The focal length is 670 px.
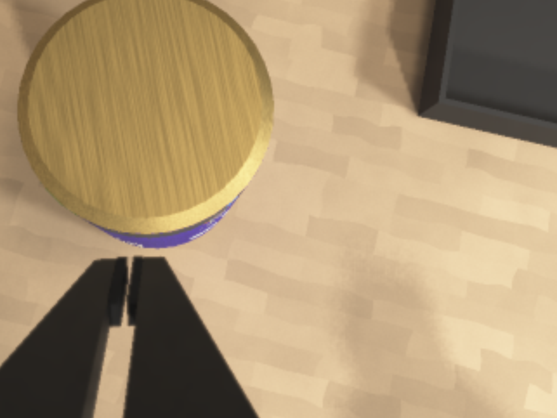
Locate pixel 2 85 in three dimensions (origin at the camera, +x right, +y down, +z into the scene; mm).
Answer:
(-123, -55, 287)

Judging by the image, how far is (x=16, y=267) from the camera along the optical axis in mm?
281

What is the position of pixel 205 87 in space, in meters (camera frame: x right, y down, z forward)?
(-0.021, -0.035, 0.188)

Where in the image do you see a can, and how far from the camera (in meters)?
(146, 113), 0.185 meters

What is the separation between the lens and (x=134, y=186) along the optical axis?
18.3 cm

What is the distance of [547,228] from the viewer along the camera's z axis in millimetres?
317

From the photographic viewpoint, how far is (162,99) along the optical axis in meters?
0.186

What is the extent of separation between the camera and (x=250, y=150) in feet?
0.618

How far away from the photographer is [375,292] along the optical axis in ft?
0.993

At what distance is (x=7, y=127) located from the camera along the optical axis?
0.285 metres

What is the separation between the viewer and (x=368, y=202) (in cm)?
30.6

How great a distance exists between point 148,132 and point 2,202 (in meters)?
0.129
